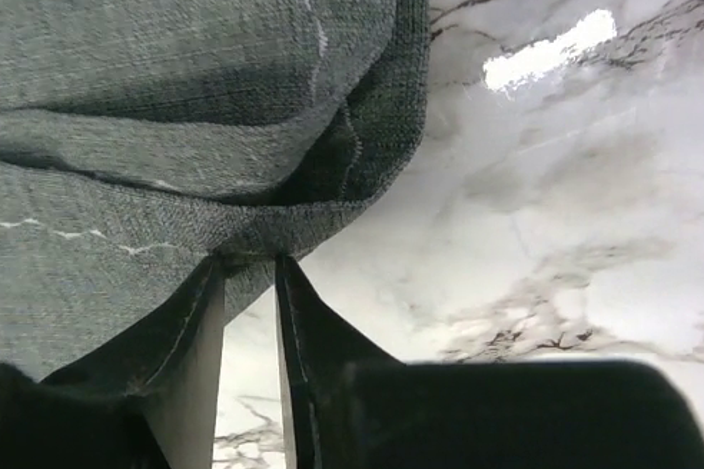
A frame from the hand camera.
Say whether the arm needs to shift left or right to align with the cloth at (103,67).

left

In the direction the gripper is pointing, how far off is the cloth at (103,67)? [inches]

1.6

